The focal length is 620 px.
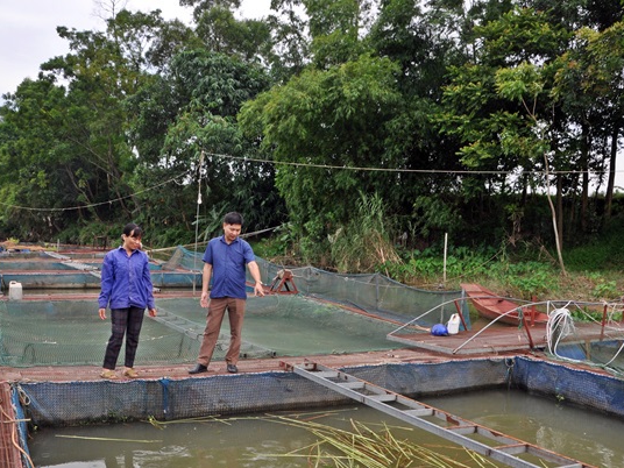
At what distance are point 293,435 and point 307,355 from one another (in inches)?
65.1

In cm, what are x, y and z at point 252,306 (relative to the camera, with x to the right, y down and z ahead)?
(-108, 131, 1108)

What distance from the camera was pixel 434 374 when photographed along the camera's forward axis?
22.3 feet

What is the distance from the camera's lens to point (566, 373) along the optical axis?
690 centimetres

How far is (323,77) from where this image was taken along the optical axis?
15.9 meters

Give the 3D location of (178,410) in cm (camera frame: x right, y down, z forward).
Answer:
(-123, 162, 564)

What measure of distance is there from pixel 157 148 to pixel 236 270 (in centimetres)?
2214

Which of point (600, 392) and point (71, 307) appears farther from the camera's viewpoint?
point (71, 307)

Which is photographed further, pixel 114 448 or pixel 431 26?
pixel 431 26

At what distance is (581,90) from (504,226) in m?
4.36

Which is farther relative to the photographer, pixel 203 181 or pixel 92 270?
pixel 203 181

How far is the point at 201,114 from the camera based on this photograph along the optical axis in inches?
980

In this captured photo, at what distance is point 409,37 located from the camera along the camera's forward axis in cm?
1702

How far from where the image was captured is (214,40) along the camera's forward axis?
3047 cm

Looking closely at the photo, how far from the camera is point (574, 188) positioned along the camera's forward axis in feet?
55.7

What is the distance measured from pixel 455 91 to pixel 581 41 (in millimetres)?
3010

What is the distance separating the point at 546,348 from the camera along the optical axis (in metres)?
7.89

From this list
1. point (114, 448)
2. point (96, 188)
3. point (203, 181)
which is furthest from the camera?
point (96, 188)

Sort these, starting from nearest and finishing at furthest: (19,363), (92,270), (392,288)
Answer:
(19,363), (392,288), (92,270)

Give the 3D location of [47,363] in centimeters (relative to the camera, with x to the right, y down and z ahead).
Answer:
(-268, 131, 617)

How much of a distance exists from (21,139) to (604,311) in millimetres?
32224

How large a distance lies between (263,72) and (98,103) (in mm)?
9631

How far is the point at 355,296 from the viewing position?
1073 centimetres
